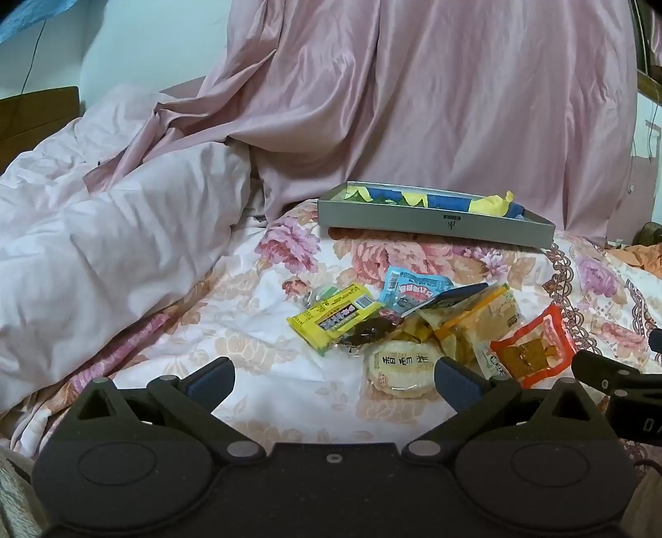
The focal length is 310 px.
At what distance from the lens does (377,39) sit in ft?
1.59

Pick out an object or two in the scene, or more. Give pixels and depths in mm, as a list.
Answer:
- yellow packet (335, 317): 338 mm
- round rice cracker (404, 366): 275 mm
- light blue packet (410, 290): 379 mm
- rumpled pale quilt (104, 228): 246 mm

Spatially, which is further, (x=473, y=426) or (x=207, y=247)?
(x=207, y=247)

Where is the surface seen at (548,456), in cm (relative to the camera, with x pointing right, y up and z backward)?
(4.6, -3.7, -4.7)

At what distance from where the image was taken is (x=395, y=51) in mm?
490

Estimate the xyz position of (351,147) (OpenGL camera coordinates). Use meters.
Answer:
(0.035, 0.288, -0.599)

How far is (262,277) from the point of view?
1.390 ft

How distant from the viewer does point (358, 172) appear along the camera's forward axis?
0.67 meters

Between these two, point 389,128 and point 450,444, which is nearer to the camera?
point 450,444

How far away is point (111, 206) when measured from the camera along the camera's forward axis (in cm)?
26.2

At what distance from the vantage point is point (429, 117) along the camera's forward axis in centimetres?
62.4

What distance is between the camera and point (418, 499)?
0.04 m

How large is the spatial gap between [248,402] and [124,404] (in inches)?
7.60

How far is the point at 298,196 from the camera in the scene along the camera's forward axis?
574mm

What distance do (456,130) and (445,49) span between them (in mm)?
216

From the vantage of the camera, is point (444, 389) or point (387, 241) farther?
point (387, 241)

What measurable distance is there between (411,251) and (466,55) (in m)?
0.53
